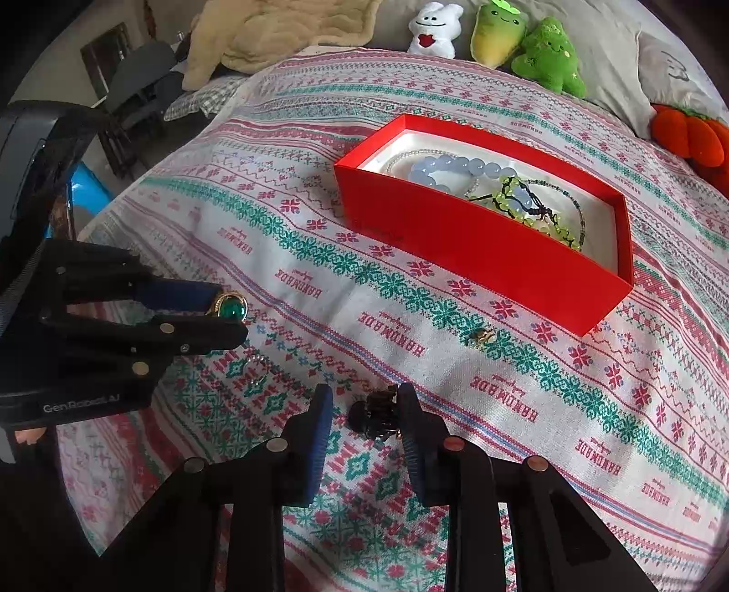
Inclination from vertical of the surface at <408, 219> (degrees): 1 degree
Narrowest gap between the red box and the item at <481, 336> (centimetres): 2.5cm
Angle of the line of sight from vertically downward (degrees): 35 degrees
